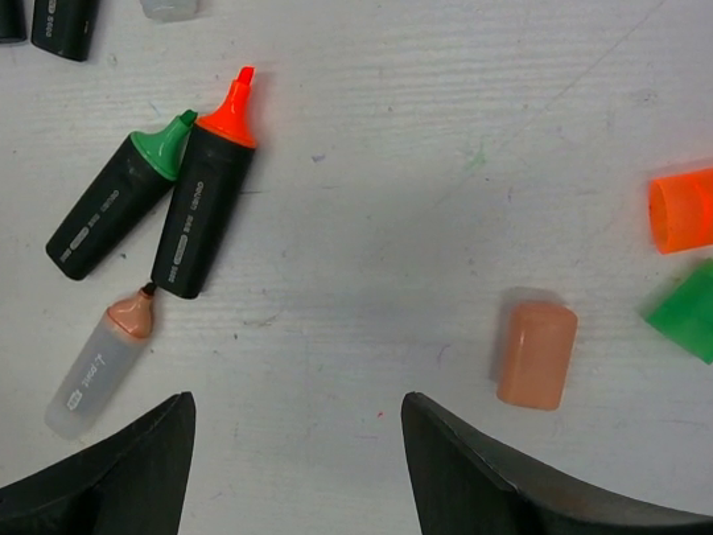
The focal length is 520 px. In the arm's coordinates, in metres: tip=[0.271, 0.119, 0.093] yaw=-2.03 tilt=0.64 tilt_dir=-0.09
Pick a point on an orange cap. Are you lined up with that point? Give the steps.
Orange cap: pixel (680, 200)
Going straight down, the gripper lands at: (348, 304)
Gap right in the picture ≈ 0.115 m
Gap up in the picture ≈ 0.048 m
Picture right, in the arm's axes = (cos(yaw), sin(yaw)) = (cos(-2.03), sin(-2.03)) = (-0.443, -0.896)
Picture up, in the arm's axes = (-sin(yaw), cos(yaw)) = (0.896, -0.443)
Move = gap right × picture right + gap up × picture up = 0.115 × (-0.443, -0.896) + 0.048 × (0.896, -0.443) = (-0.008, -0.124) m
Goal = tip + move = (0.271, 0.119) + (-0.008, -0.124) = (0.263, -0.005) m
Length of the move = √((-0.008)² + (-0.124)²) = 0.124 m
Lined up (within 0.02 m)? 0.124 ≥ 0.02, so no
